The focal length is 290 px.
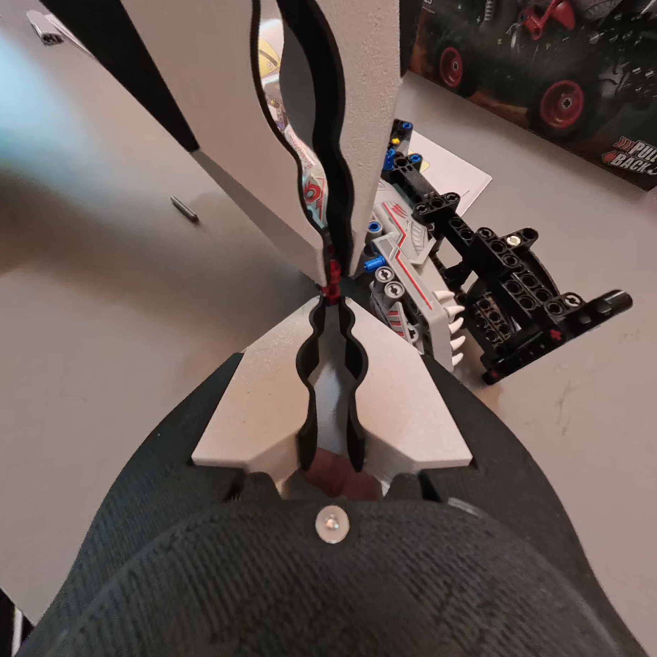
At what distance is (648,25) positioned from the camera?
17.4 cm

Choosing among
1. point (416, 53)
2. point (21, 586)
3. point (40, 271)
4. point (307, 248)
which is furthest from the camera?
point (416, 53)

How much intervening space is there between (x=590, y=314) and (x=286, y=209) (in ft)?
0.345

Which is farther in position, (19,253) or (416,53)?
(416,53)

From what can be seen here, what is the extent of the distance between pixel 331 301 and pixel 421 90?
256mm

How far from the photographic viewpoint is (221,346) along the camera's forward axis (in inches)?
6.32

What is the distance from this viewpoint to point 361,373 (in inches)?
3.90

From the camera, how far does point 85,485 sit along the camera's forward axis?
5.22 inches

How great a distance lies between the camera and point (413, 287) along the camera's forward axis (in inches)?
4.31

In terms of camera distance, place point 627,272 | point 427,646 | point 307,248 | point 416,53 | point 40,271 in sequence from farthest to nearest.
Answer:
point 416,53 > point 627,272 > point 40,271 > point 307,248 > point 427,646

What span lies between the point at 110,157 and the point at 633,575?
15.23 inches

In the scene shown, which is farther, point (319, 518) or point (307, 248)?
point (307, 248)

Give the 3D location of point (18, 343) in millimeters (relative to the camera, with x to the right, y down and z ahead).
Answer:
(-162, 8, 153)

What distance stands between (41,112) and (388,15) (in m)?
0.282

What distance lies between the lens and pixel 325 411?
0.152 meters

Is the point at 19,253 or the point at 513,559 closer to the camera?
the point at 513,559

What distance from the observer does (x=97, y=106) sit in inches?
8.66

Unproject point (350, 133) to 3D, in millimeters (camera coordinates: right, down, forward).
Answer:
(7, -56, 81)

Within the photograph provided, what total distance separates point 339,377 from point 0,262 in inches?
8.14

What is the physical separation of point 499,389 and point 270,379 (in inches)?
5.55

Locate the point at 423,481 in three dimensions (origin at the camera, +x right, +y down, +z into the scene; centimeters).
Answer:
(2.0, 3.3, 6.1)

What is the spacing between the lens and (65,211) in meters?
0.184

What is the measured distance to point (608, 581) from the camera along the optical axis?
13.3 centimetres
